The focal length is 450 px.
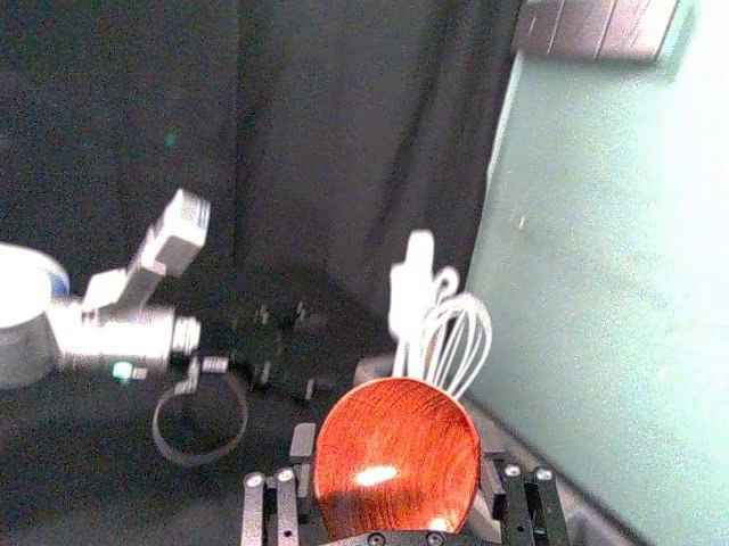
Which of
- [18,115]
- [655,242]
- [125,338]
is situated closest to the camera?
[125,338]

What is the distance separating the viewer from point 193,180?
740 mm

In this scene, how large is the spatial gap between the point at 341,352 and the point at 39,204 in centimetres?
50.7

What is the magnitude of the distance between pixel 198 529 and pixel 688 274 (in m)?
0.707

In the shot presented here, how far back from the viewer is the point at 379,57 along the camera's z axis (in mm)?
776

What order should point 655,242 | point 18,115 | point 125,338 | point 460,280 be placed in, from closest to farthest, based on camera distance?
point 125,338, point 18,115, point 655,242, point 460,280

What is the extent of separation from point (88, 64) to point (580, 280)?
2.749 feet

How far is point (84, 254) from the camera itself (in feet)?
2.394

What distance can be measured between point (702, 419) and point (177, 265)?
747 mm

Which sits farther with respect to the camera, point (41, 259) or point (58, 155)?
point (58, 155)

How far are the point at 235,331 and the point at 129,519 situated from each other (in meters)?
0.171

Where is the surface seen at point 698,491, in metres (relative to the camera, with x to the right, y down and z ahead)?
(0.500, 0.326, 0.664)

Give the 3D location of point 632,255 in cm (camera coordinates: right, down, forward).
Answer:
(43.0, -3.0, 71.2)

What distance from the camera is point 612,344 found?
0.749 meters

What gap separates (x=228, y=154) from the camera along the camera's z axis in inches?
29.35

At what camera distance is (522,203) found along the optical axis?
34.23 inches

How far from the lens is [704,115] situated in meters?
0.621

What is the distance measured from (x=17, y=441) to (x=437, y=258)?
0.749m

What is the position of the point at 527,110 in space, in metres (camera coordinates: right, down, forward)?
(0.310, -0.308, 0.841)

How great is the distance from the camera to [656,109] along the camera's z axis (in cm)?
66.7

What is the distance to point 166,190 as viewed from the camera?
0.731 m

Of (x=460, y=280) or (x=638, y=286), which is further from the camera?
(x=460, y=280)

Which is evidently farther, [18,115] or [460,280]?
[460,280]
